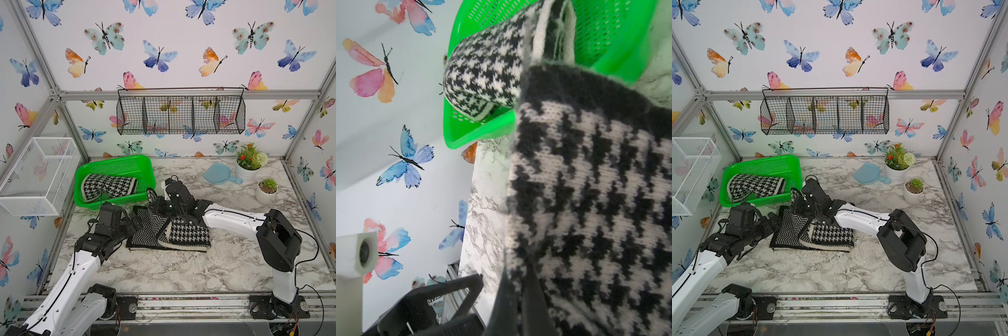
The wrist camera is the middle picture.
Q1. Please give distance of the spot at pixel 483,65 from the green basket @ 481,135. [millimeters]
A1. 89mm.

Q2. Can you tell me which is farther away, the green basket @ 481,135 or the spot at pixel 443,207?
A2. The spot at pixel 443,207.

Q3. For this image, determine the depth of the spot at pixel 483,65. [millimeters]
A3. 262mm.

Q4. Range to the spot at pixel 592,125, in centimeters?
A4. 8.4cm.

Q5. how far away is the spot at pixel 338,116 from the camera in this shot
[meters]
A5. 0.393m.

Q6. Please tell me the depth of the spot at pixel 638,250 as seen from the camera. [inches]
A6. 3.8in.

